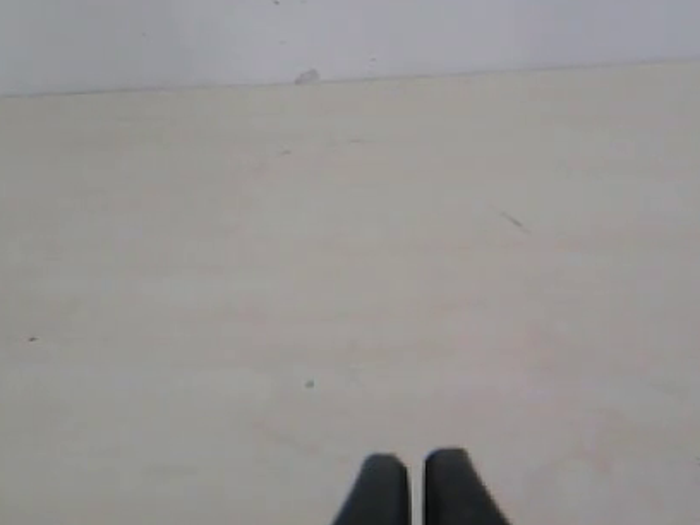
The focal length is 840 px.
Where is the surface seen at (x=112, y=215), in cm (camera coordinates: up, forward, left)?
(3.0, 56.8, 15.4)

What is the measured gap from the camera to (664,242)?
0.448 metres

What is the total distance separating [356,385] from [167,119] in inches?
14.56

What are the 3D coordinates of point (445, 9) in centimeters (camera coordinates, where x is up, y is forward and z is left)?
(19.3, 64.8, -7.3)

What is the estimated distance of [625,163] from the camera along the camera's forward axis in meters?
0.523

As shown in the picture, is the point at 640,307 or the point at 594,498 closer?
the point at 594,498

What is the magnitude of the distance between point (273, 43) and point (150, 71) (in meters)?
0.115

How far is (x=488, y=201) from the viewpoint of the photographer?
20.10 inches

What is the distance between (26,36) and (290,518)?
55.8 centimetres

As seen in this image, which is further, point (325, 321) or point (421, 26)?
point (421, 26)

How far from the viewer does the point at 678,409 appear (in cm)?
34.8

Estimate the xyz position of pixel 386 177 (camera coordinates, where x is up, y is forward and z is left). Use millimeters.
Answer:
(56, 554, -24)

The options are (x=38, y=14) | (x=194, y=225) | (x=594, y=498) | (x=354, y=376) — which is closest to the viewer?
(x=594, y=498)

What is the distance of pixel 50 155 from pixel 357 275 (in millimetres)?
311

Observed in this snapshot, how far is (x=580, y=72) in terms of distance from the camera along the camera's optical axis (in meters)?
0.648

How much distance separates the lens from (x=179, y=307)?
0.468 meters

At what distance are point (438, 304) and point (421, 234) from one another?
6.9 centimetres

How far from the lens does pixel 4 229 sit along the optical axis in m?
0.575

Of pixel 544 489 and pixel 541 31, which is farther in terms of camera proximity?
pixel 541 31

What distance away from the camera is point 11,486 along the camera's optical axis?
14.82 inches

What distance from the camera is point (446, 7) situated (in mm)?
646

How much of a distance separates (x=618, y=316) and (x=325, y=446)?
6.14 inches

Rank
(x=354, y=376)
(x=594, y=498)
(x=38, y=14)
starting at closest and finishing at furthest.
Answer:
1. (x=594, y=498)
2. (x=354, y=376)
3. (x=38, y=14)
